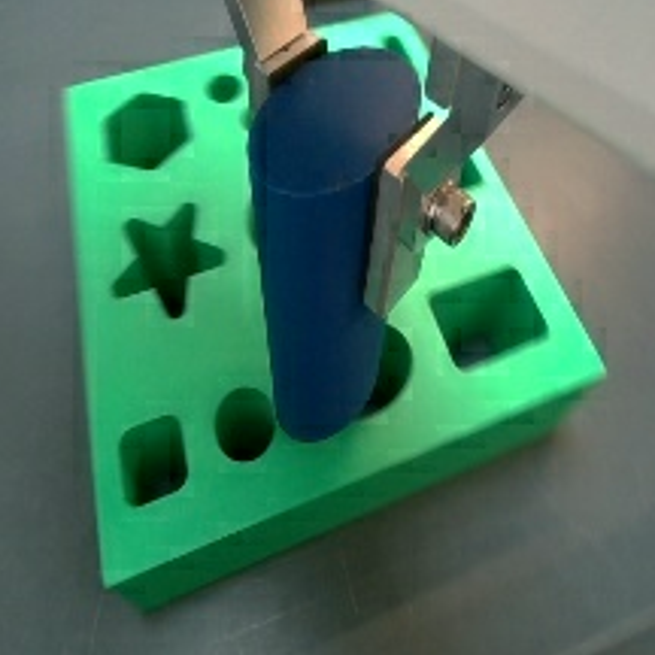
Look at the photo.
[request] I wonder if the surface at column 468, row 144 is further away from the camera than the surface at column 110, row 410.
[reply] no
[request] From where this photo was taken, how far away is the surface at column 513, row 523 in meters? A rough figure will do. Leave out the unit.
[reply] 0.25
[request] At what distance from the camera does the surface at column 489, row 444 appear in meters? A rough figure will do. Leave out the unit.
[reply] 0.24
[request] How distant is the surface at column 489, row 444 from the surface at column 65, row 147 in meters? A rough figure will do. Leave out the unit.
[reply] 0.32
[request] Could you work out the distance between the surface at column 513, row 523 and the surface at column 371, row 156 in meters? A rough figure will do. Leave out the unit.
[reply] 0.19
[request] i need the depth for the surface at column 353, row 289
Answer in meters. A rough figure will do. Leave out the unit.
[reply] 0.13
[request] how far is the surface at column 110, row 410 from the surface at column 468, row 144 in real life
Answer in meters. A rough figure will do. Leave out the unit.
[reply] 0.17
